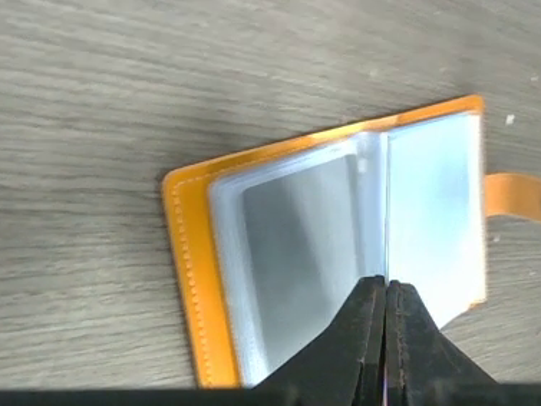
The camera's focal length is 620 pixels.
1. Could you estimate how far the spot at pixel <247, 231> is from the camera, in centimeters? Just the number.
20.8
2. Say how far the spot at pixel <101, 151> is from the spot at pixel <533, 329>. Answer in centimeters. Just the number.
27.8
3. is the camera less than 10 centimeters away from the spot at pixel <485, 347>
No
